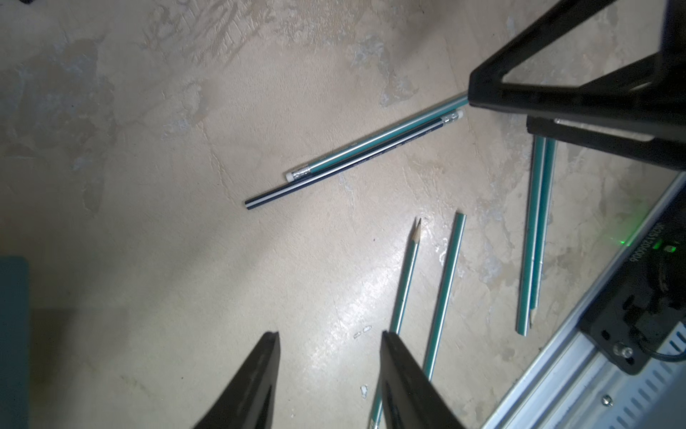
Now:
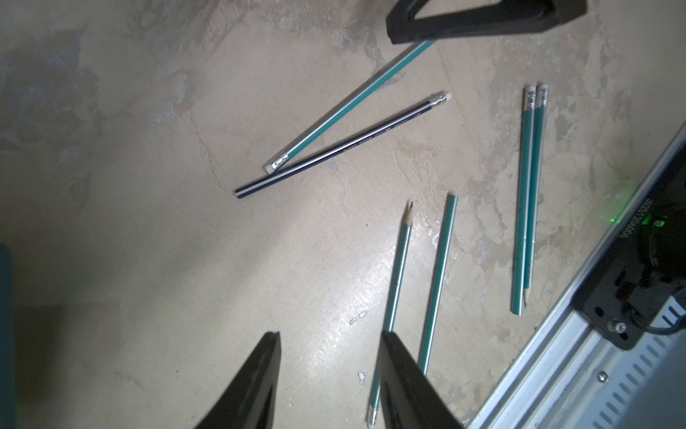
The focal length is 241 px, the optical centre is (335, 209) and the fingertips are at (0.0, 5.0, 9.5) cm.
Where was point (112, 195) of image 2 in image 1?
[124, 202]
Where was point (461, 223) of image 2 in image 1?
[469, 241]
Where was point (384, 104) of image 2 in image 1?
[396, 120]
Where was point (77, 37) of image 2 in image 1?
[95, 46]
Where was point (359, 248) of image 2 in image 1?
[366, 262]
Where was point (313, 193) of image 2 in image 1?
[321, 207]
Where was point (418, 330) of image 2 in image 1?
[422, 347]
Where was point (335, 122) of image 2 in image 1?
[346, 137]
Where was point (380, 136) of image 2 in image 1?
[390, 152]
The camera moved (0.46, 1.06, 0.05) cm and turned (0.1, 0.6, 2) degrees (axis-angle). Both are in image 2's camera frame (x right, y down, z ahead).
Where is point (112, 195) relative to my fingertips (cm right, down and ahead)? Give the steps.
In image 1: (124, 202)
Lens distortion: small
With the camera's turn undone = (124, 202) rotated by (-0.1, -0.6, -2) degrees = (119, 210)
Shift in y = 210 − 195 = 15 px
Pixels from centre = 210 − 209 = 1 px
Depth = (focal length × move down − pixels from centre × move ahead) / shift = (241 × 1.06 − 1 × 0.05) / 15 = (255.46 − 0.05) / 15 = 255.41 / 15 = 17.0 cm
Right of the camera = (x − centre x) × depth / focal length = (112 − 335) × 17.0 / 241 = -15.7 cm
Down from the camera = (y − centre y) × depth / focal length = (195 − 209) × 17.0 / 241 = -1.0 cm
Offset = (right, down, depth) − fingertips = (-15.7, -1.0, 17.0) − (0.0, 5.0, 9.5) = (-15.7, -6.0, 7.5) cm
Would closing now pinch that exact spot? no
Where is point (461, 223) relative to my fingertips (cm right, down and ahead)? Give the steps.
In image 1: (469, 241)
Lens distortion: small, but non-square pixels can throw off triangulation
Depth ≈ 20.6 cm
Right of the camera ≈ 10.9 cm
Down from the camera ≈ 1.1 cm
Offset = (right, down, depth) − fingertips = (10.9, 1.1, 20.6) − (0.0, 5.0, 9.5) = (10.9, -3.9, 11.1) cm
Would closing now pinch that exact spot? no
